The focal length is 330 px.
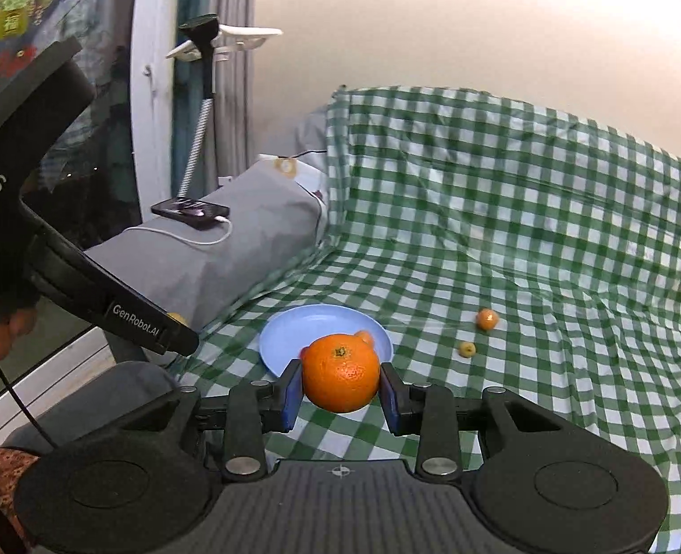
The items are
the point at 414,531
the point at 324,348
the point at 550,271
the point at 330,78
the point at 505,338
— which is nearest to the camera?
the point at 414,531

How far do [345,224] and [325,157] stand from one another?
7.36 inches

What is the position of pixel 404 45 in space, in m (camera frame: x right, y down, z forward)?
(0.191, -0.702, 0.821)

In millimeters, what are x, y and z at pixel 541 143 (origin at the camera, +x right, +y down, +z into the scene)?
(472, -321, 639)

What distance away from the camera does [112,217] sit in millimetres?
1308

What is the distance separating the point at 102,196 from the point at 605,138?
1863mm

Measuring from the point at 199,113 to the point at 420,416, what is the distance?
3.344 feet

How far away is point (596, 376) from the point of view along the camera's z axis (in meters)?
0.44

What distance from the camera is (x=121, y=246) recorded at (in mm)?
425

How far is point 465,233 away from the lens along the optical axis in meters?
0.76

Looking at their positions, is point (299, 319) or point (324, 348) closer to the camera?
point (324, 348)

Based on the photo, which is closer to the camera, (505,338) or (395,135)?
(505,338)

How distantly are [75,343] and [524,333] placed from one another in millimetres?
1348

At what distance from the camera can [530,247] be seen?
0.71m

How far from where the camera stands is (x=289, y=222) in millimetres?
681

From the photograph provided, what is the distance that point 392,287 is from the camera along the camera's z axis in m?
0.67

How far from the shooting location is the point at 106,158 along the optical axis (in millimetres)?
1173

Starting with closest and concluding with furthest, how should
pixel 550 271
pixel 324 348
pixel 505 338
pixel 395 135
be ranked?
pixel 324 348 → pixel 505 338 → pixel 550 271 → pixel 395 135

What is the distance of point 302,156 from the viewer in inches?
33.40

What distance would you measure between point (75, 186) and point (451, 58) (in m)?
1.52

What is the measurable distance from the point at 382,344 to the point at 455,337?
143 mm

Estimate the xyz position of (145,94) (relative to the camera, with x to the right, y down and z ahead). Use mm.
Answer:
(-711, -674, 932)

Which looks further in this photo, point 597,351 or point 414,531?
point 597,351
